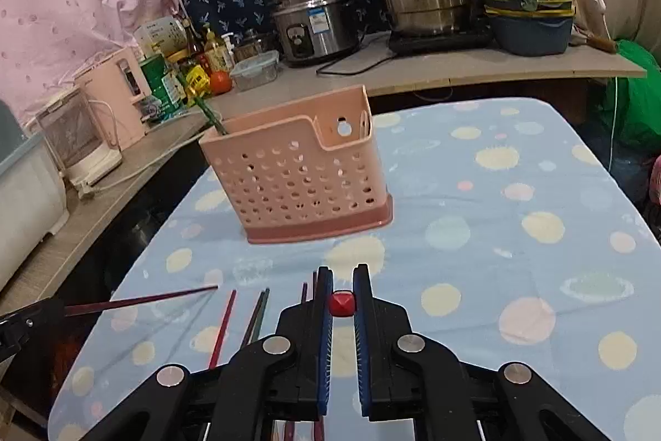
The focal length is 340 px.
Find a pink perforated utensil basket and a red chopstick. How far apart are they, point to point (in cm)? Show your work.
Pink perforated utensil basket: at (297, 167), depth ≈ 34.6 cm
Red chopstick: at (217, 349), depth ≈ 29.3 cm
Difference across the image ≈ 19.3 cm
Depth difference = 34.6 - 29.3 = 5.3 cm
Distance = sqrt(difference across the image^2 + depth difference^2) = sqrt(19.3^2 + 5.3^2) = 20.0 cm
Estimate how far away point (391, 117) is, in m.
0.622
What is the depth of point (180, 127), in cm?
74.0
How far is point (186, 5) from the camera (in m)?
1.176
